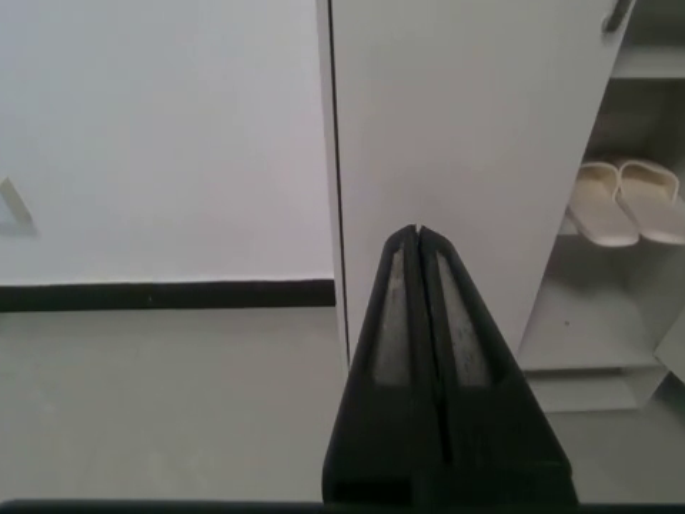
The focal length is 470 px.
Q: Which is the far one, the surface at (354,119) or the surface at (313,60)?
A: the surface at (313,60)
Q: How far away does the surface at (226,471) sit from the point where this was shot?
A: ~0.754 meters
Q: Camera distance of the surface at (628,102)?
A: ~0.698 meters
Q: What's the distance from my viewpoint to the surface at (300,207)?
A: ~0.840 meters
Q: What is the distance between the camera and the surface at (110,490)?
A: ~0.720 meters
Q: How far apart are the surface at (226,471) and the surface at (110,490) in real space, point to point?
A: ~0.165 meters
